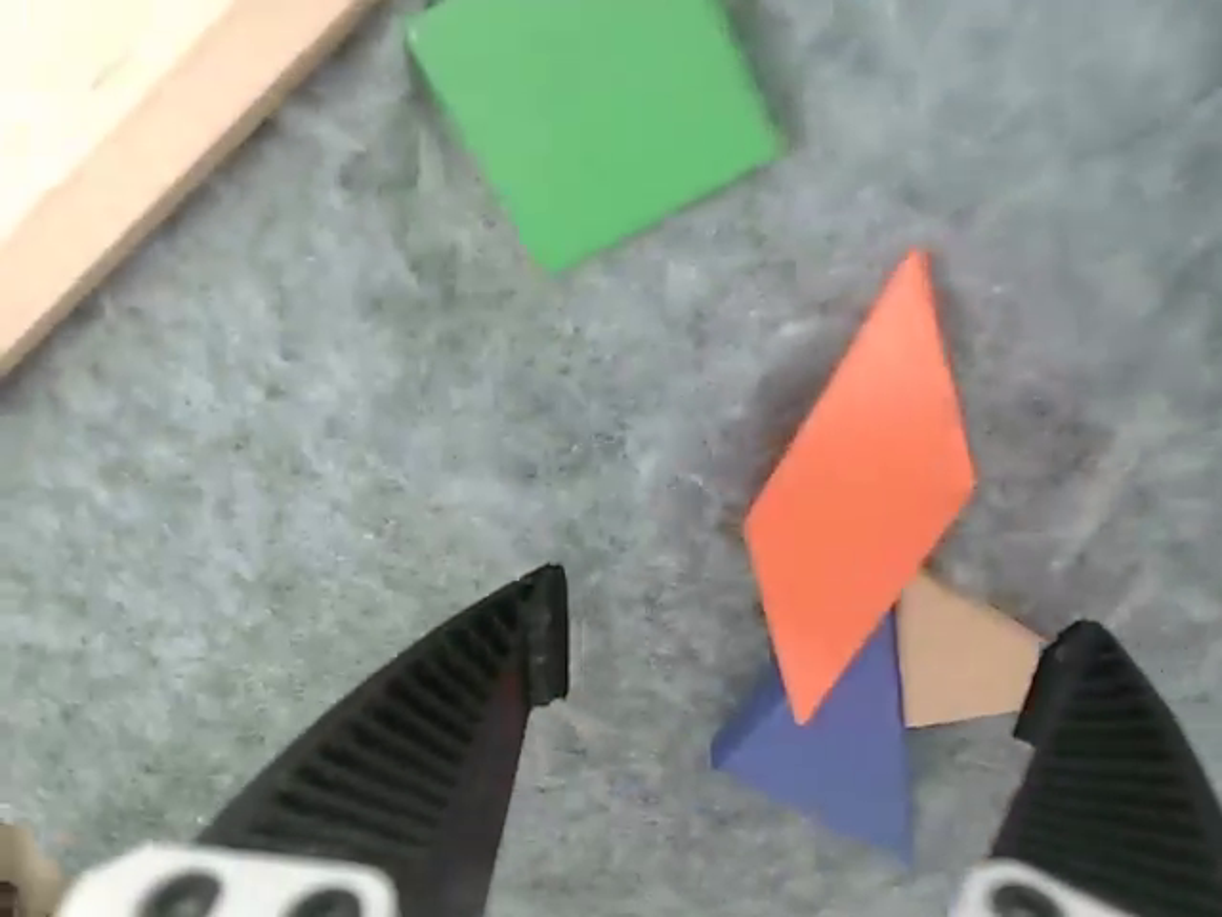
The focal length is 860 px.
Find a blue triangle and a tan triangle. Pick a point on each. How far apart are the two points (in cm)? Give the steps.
Blue triangle: pixel (831, 753), depth ~ 15.7 cm
Tan triangle: pixel (965, 660), depth ~ 14.9 cm
Offset across the image ~ 2.8 cm
Depth offset = 15.7 - 14.9 = 0.8 cm
Total distance = sqrt(offset across the image**2 + depth offset**2) = sqrt(2.8**2 + 0.8**2) = 2.9 cm
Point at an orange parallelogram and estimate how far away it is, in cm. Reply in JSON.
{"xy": [863, 488], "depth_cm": 12.6}
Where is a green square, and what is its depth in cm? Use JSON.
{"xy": [589, 115], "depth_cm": 11.0}
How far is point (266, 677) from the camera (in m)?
0.162
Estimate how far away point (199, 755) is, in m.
0.171
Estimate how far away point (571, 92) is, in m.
0.109
